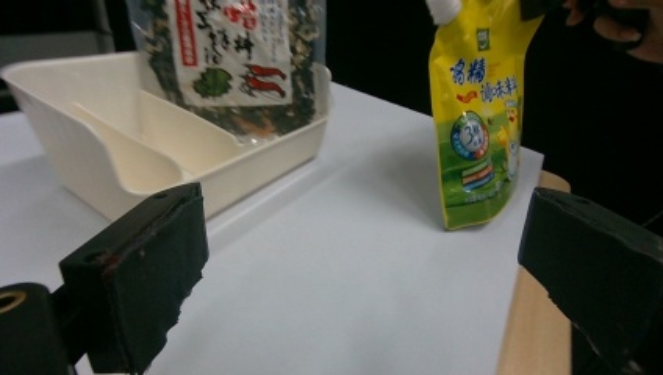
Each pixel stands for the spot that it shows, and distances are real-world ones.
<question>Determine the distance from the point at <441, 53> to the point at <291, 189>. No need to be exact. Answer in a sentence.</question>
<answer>The distance is about 17 centimeters.</answer>
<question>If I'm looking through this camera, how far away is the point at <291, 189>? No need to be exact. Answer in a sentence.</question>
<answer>It's roughly 32 centimeters from the lens.</answer>
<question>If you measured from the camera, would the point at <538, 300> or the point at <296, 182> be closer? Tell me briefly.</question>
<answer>The point at <538, 300>, by the look of it.</answer>
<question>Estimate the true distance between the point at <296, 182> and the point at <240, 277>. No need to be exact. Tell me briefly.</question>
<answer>Just about 13 centimeters.</answer>
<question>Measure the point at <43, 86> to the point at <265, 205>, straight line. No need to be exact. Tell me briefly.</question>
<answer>Roughly 18 centimeters in a straight line.</answer>
